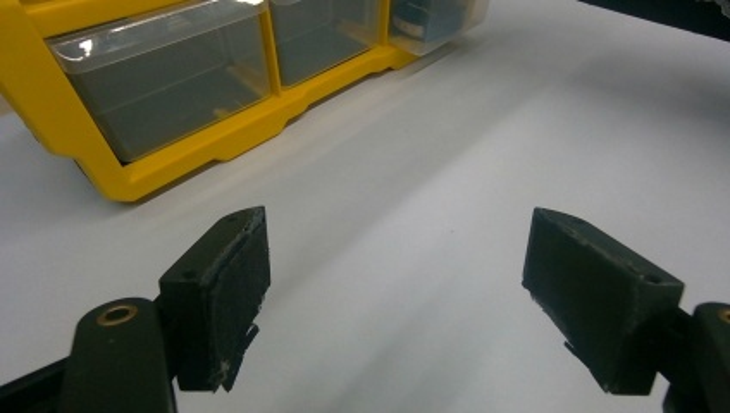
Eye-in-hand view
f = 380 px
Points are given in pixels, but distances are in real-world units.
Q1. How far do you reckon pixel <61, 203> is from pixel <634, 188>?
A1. ~40.5 cm

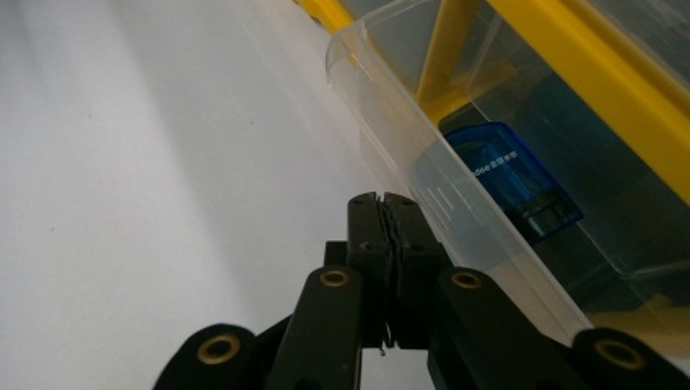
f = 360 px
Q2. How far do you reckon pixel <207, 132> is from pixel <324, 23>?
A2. ~10.1 cm

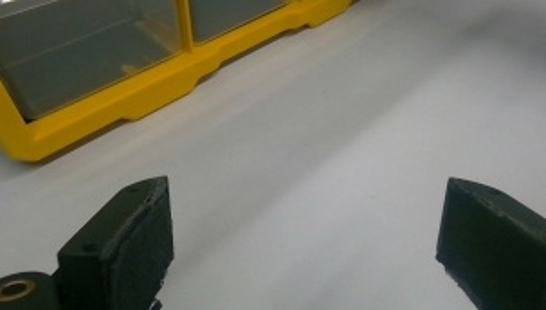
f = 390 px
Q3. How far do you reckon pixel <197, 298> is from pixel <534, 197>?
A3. ~21.7 cm

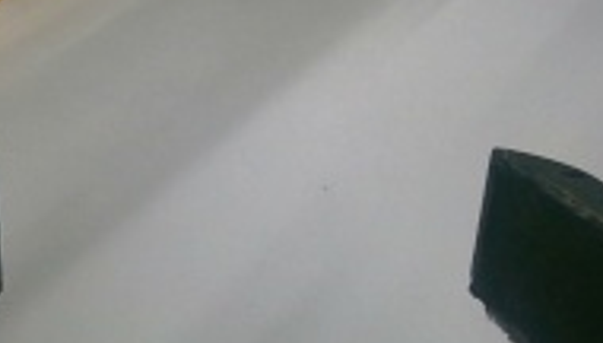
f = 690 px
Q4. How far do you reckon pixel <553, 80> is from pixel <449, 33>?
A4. ~4.5 cm

